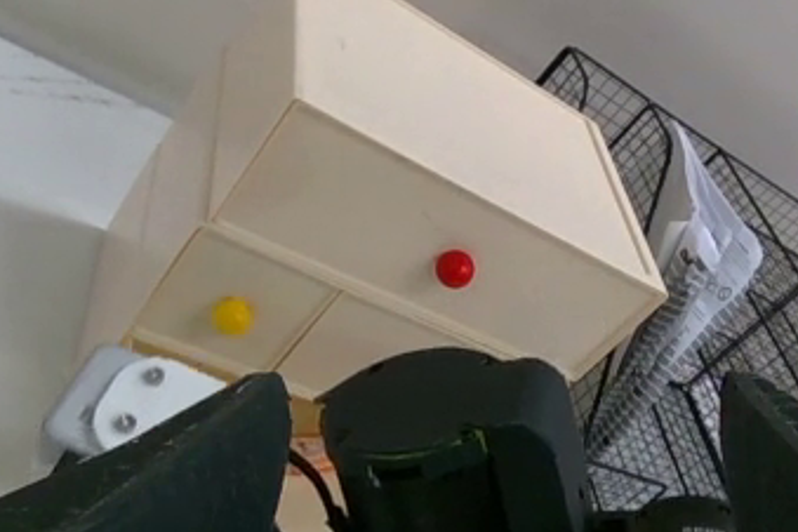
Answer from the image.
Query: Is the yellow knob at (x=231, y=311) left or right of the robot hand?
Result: Left
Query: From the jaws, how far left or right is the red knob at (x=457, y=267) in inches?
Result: 1.2 inches left
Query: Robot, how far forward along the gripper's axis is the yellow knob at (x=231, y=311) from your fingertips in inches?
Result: 7.6 inches
